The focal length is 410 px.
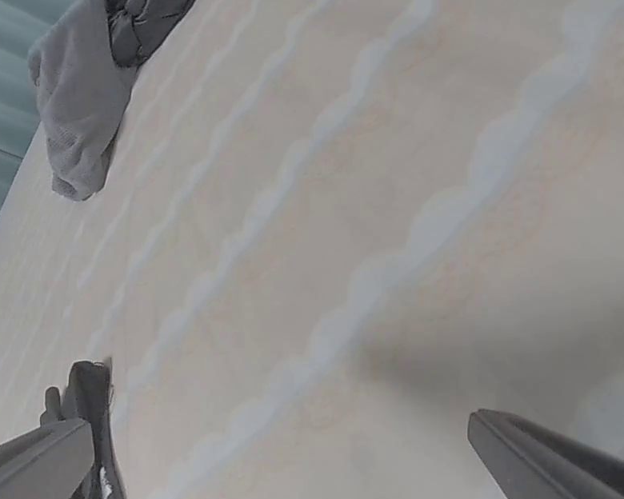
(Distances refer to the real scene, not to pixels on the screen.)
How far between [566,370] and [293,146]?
14.7 cm

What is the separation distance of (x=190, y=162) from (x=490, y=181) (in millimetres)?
201

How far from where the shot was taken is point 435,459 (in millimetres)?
112

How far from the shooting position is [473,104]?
13.3 cm

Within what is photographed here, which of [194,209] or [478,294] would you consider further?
[194,209]

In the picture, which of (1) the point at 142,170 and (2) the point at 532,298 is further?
(1) the point at 142,170

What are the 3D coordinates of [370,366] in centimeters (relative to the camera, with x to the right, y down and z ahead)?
(2.0, 3.9, 13.6)

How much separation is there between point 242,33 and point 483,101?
205 millimetres

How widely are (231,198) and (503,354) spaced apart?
0.157 meters

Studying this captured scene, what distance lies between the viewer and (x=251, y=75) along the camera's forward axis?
24.3cm

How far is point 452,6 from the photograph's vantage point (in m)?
0.149

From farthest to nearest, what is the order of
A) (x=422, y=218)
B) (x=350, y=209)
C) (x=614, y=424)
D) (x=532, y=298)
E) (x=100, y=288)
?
(x=100, y=288)
(x=350, y=209)
(x=422, y=218)
(x=532, y=298)
(x=614, y=424)

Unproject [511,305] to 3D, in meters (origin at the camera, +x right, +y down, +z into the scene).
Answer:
(0.055, 0.016, 0.110)

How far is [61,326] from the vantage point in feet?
1.226

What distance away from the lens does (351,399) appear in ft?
0.450

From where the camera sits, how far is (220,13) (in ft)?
1.017

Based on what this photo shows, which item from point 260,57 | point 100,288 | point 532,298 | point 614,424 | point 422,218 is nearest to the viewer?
point 614,424

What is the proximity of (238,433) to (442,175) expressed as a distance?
132mm

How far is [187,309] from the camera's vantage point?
22.1cm

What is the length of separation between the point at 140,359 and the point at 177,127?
6.80 inches

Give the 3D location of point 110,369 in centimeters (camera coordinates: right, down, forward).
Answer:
(-14.3, 8.8, 27.2)

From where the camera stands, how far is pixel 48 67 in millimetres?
365
